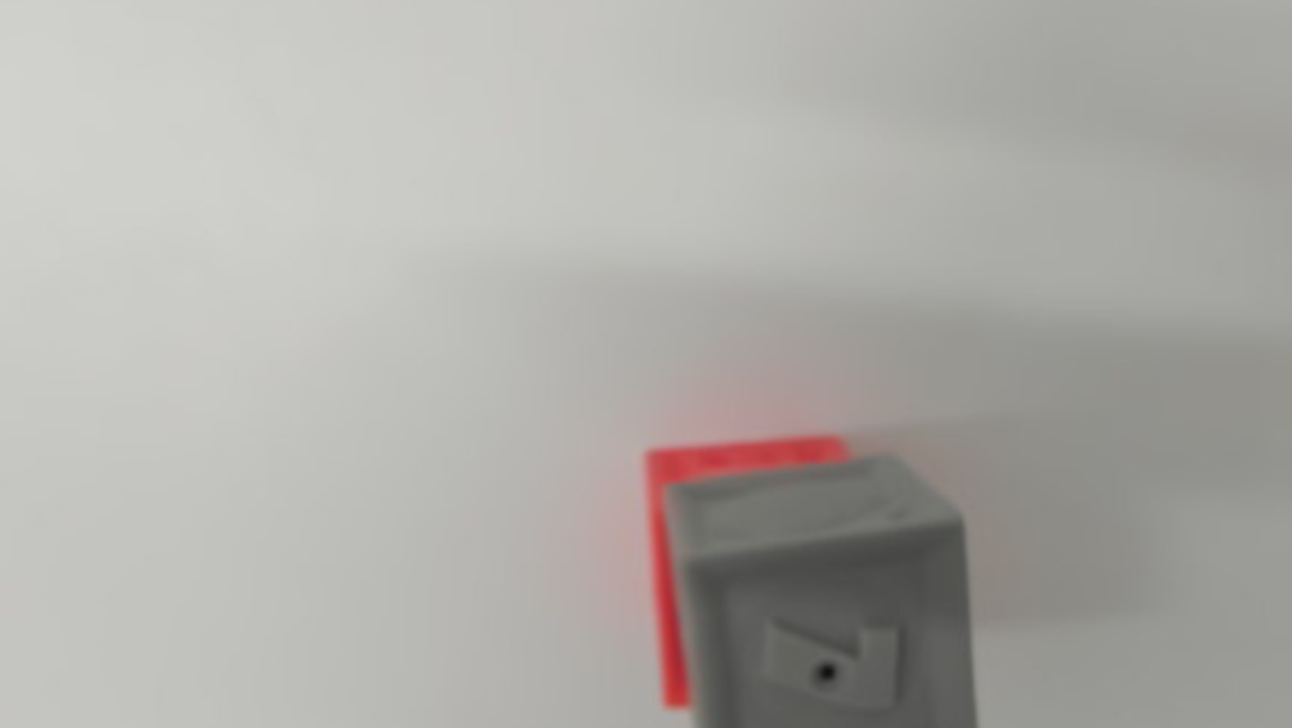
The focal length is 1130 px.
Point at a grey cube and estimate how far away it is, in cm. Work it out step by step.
Pixel: (824, 579)
Edge pixels: (683, 644), (967, 609)
Apparent size = √((967 − 683)² + (644 − 609)²) = 286 px
Physical size ≈ 5.5 cm
Distance = focal length × physical size ÷ apparent size = 1130 × 5.5 ÷ 286 = 21.7 cm
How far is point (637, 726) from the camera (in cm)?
34.5
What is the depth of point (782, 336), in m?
0.312
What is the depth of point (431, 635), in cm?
33.8
